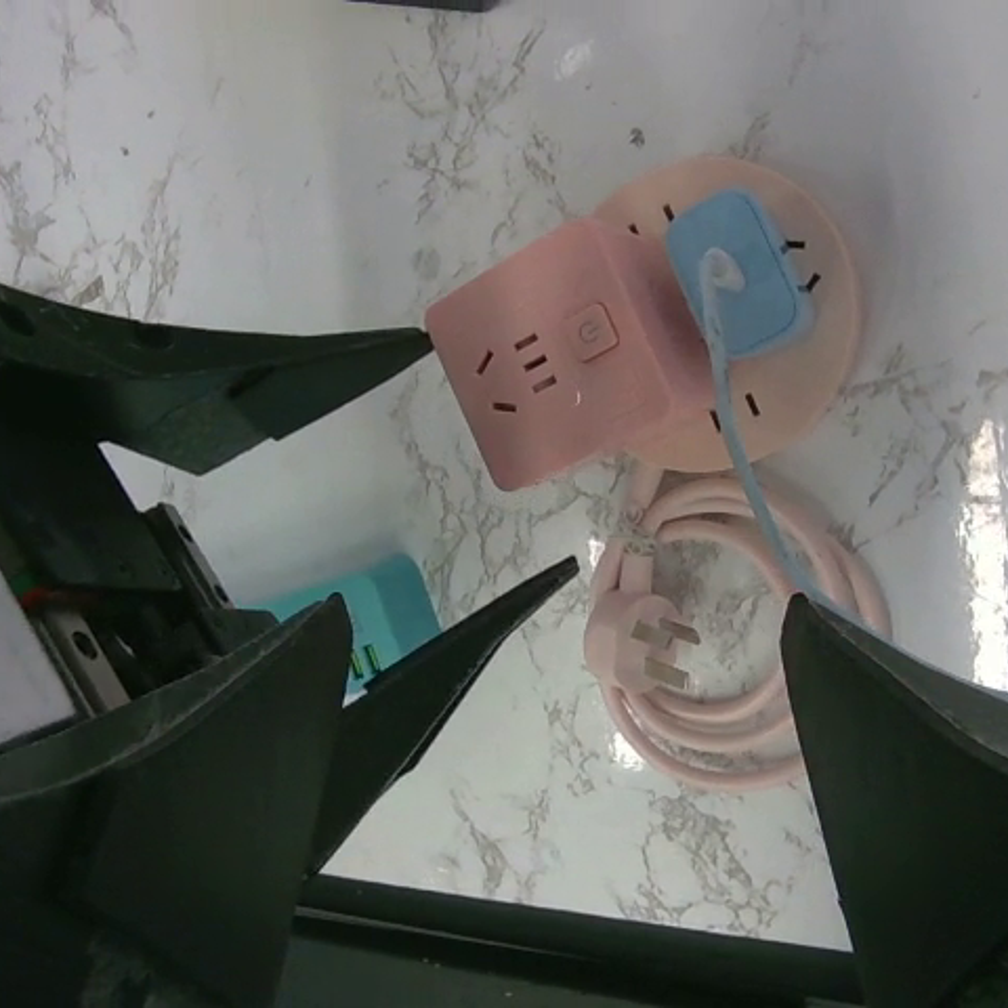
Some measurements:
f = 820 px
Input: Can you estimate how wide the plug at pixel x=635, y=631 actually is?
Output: 1.4 in
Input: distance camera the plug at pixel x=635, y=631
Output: Depth: 12.6 in.
